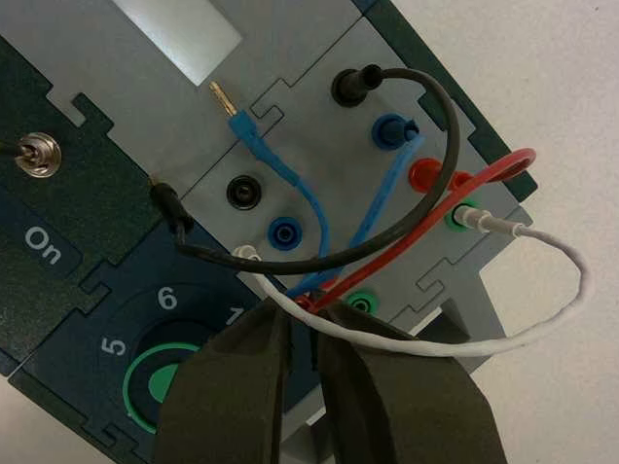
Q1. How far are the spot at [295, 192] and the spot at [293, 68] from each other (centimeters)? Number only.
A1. 4.6

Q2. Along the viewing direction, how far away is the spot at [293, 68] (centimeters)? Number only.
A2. 15.3

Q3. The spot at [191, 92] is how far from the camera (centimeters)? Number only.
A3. 15.0

